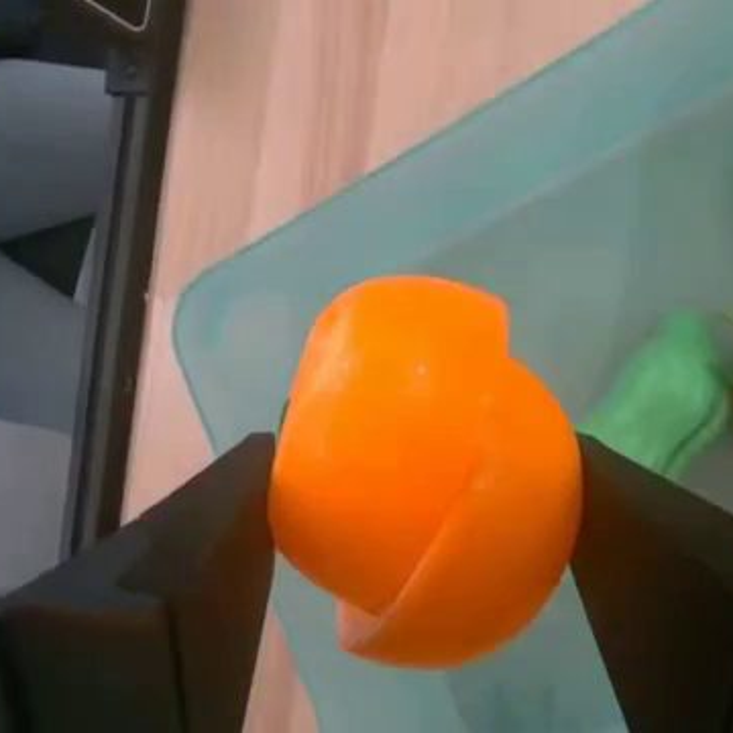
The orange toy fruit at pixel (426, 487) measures 1.7 in across.
